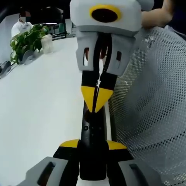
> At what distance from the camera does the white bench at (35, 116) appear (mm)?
144 mm
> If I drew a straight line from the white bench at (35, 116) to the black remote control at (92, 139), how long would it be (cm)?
13 cm
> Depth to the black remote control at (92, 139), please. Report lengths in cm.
11 cm
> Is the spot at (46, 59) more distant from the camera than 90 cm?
No
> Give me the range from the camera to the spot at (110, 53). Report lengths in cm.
10 cm
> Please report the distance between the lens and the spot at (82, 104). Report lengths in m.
0.17 m
